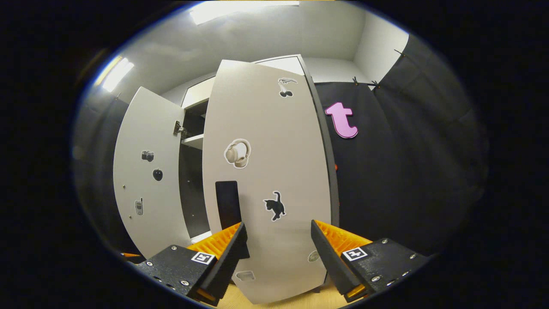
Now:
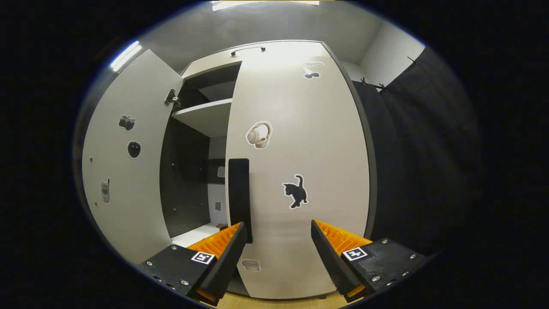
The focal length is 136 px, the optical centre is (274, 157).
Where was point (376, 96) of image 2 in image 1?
[369, 95]
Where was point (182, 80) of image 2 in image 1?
[183, 111]
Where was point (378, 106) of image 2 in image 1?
[372, 105]
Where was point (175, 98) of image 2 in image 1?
[181, 128]
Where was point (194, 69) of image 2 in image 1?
[192, 99]
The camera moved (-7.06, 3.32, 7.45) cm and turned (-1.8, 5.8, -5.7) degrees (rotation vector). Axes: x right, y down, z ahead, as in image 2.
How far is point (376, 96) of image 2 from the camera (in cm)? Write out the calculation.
Match in image 1: (369, 95)
Lens distortion: too large to triangulate
Depth by eye ≈ 64.9 cm
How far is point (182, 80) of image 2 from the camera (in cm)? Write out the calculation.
Match in image 1: (183, 111)
Lens distortion: too large to triangulate
Depth by eye ≈ 31.0 cm
